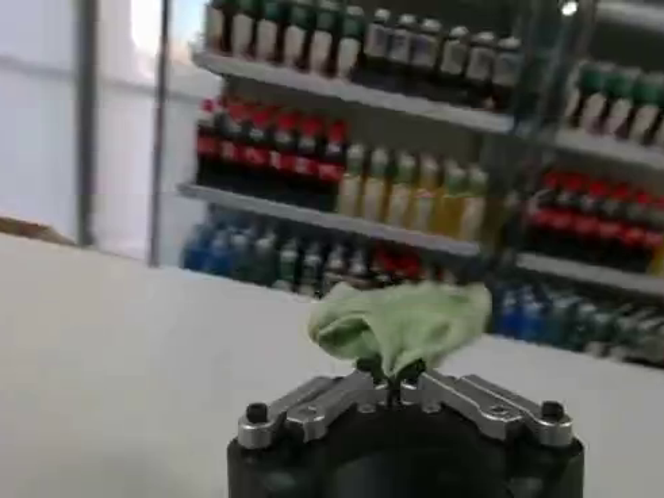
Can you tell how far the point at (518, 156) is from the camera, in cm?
around 114.7 cm
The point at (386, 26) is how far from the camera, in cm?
around 118.3 cm
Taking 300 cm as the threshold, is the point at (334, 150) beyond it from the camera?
no
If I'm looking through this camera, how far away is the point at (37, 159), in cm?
around 198.3 cm
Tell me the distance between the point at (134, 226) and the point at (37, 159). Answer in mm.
around 477 mm
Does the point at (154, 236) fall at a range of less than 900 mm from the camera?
no
